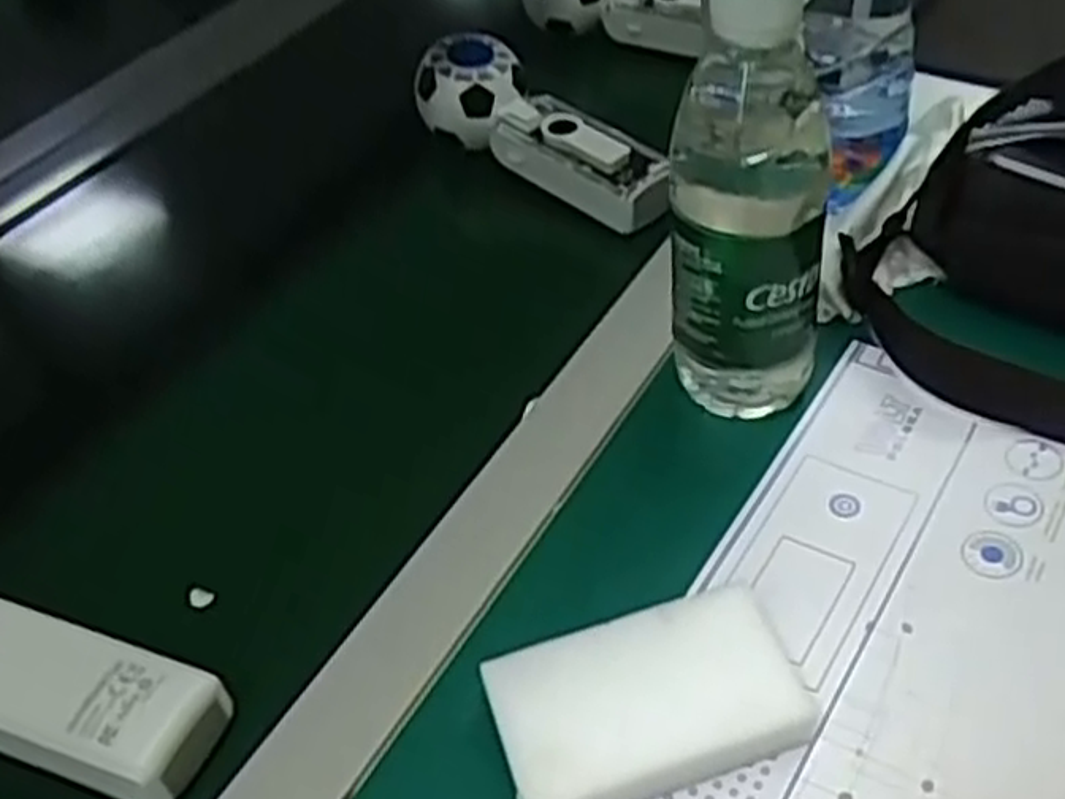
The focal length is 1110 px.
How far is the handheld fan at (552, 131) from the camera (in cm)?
60.8
